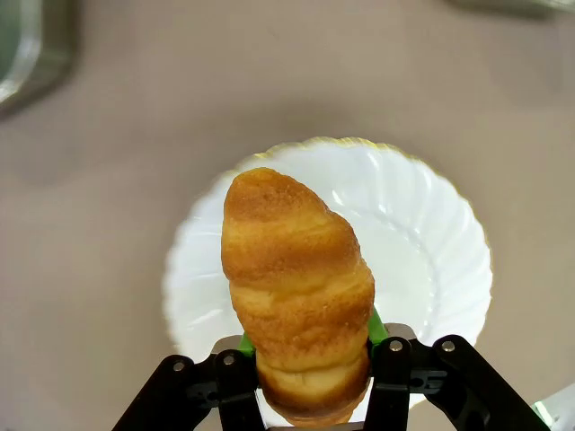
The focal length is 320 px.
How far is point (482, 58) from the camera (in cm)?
15.2
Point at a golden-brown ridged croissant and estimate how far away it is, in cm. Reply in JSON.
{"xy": [298, 274], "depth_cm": 10.1}
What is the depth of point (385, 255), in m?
0.183
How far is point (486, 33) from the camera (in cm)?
14.6
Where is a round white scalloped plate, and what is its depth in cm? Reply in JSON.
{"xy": [420, 235], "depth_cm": 17.9}
